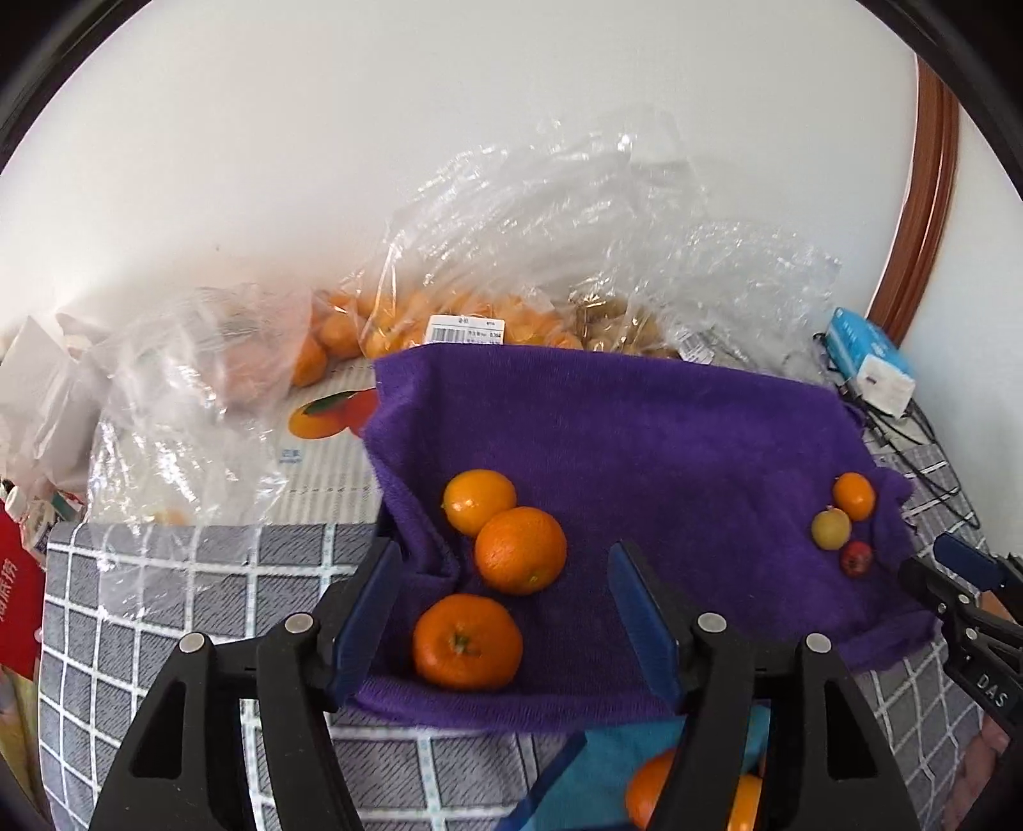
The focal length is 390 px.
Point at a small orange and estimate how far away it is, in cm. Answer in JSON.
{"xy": [523, 546], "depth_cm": 15.2}
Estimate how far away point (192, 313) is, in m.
0.202
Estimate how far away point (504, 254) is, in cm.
27.9
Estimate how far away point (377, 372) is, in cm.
23.3
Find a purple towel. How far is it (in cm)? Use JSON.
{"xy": [708, 465], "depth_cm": 22.6}
